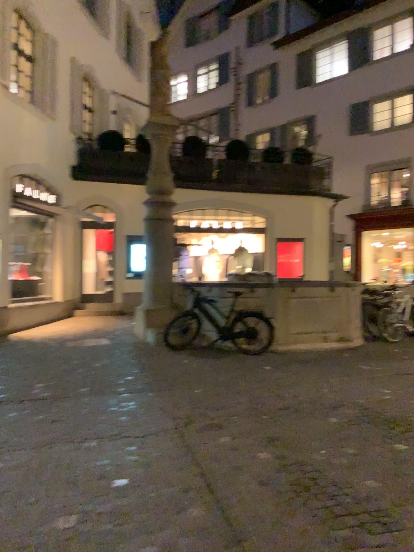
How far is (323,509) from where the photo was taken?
2.52 metres

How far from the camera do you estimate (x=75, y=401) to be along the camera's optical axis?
4598 millimetres

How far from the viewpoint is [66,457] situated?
320cm

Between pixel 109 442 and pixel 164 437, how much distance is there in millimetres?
412

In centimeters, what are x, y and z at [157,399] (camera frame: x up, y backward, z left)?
(-132, -470, 50)

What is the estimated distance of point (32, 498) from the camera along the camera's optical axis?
262cm

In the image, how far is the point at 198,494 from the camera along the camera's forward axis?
266cm

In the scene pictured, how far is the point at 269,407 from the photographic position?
175 inches

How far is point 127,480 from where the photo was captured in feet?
9.26

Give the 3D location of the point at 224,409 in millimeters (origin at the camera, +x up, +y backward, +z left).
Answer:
(-1326, -4355, -172)

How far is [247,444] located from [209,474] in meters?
0.61

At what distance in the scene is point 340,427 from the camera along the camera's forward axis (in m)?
3.84

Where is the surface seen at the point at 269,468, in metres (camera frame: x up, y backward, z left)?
(-1.30, -3.03, -0.42)

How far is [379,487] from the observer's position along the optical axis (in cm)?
277
